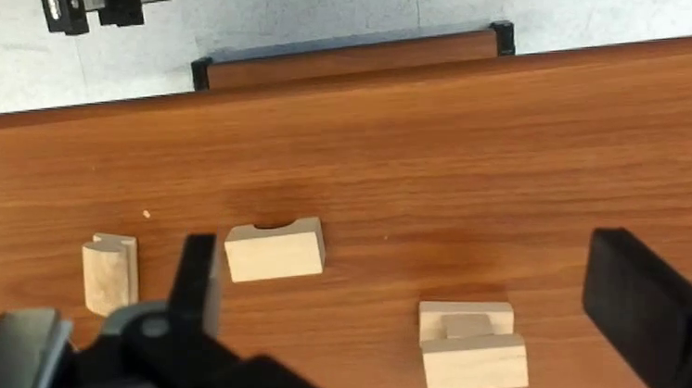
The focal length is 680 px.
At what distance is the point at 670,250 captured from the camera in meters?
0.457

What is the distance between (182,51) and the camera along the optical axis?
4.005 feet

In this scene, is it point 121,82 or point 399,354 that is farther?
point 121,82

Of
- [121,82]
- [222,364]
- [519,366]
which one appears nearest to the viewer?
[222,364]

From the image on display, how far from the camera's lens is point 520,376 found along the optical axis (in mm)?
427

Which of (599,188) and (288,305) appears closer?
(599,188)

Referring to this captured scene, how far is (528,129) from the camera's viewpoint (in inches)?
17.23

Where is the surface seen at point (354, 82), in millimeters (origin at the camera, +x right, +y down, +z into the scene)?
(5, -72, 438)

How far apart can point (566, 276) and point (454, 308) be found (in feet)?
0.252

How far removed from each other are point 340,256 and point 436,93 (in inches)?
5.14

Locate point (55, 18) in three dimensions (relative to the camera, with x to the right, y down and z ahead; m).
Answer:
(-0.184, -0.111, 0.416)

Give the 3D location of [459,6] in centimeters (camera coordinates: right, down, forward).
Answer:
(19.0, -31.8, 116.2)

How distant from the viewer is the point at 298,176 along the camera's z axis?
45.9 cm

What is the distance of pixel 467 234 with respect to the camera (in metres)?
0.464

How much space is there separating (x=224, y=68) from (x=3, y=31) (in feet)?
1.466

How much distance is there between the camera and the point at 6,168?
473mm

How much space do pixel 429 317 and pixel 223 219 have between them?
0.157m

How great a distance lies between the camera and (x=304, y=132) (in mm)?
447

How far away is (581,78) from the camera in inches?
16.72

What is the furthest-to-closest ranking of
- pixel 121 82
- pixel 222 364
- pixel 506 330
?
pixel 121 82
pixel 506 330
pixel 222 364

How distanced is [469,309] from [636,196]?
128mm

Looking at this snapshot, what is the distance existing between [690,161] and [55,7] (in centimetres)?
40.6
